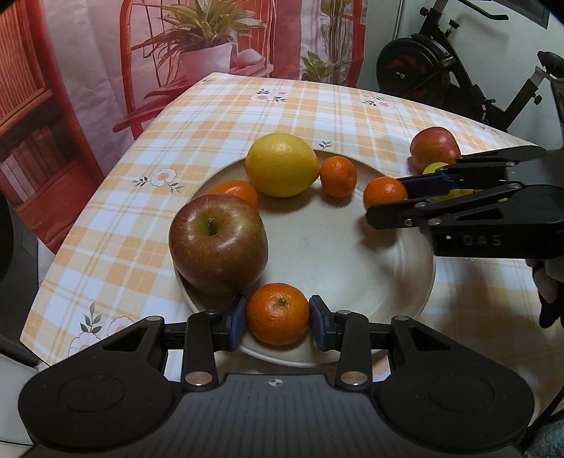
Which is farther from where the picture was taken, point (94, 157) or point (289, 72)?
point (289, 72)

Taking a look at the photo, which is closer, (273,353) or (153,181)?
(273,353)

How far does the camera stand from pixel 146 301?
0.179 m

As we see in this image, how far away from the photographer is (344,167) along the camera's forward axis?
217 millimetres

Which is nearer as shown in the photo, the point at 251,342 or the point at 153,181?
the point at 251,342

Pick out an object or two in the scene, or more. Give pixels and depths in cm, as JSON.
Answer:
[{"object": "red apple", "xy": [435, 146], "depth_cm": 22.9}, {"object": "orange", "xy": [277, 314], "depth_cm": 13.2}, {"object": "red-brown apple", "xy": [218, 243], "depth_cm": 13.9}, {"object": "cream plate", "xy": [331, 243], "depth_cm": 20.7}, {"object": "exercise bike", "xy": [441, 66], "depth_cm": 87.9}, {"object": "lemon", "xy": [282, 164], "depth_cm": 20.0}]

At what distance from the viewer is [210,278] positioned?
140 mm

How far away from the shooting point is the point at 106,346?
0.069 meters

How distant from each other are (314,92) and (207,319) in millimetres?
432

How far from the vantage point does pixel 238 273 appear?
143 millimetres

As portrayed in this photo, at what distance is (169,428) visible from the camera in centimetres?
4.1

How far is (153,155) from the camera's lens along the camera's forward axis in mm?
290

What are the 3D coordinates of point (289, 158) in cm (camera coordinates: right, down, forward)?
(1.1, -6.3, 20.1)

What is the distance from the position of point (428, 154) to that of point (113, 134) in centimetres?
54.9

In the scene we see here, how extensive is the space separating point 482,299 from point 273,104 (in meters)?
0.372

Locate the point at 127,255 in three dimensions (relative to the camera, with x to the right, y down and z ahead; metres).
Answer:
(-0.128, 0.015, 0.203)

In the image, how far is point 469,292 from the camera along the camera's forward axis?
18.1 cm

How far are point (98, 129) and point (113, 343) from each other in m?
0.508
